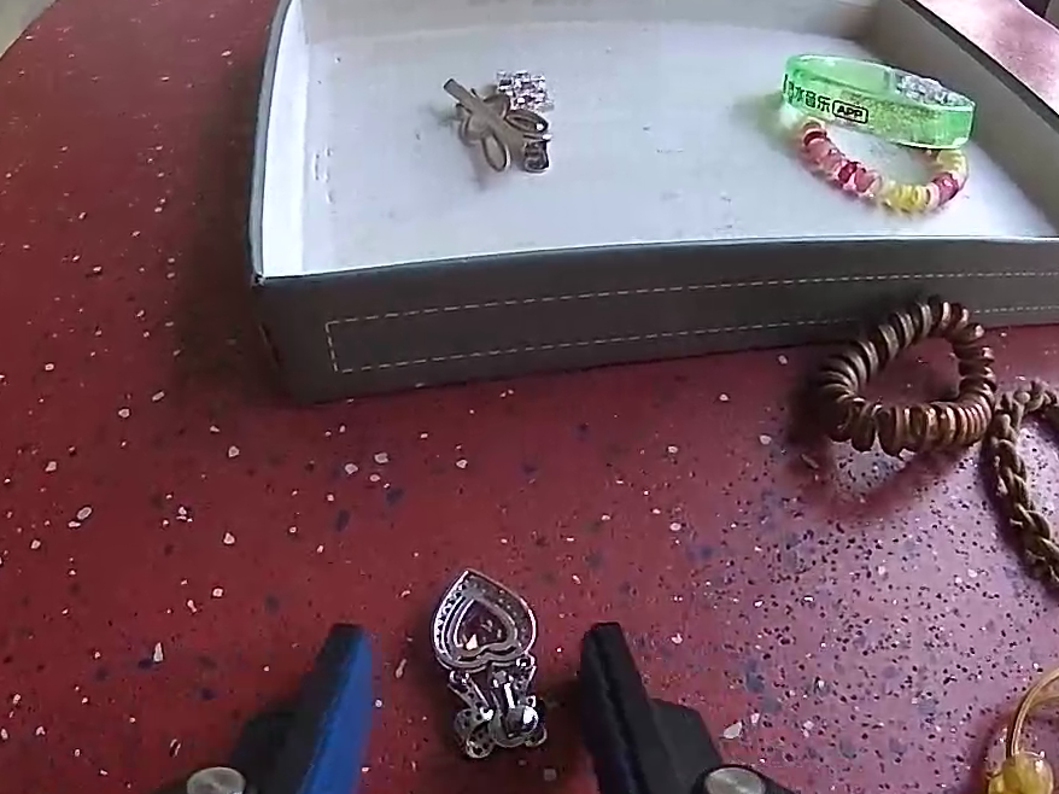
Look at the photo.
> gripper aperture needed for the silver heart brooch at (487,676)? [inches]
Approximately 0.6 in.
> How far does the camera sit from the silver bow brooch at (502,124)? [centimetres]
Approximately 21.3 cm.
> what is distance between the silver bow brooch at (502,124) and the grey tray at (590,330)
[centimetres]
Approximately 9.4 cm.
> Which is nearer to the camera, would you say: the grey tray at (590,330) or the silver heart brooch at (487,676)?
The silver heart brooch.
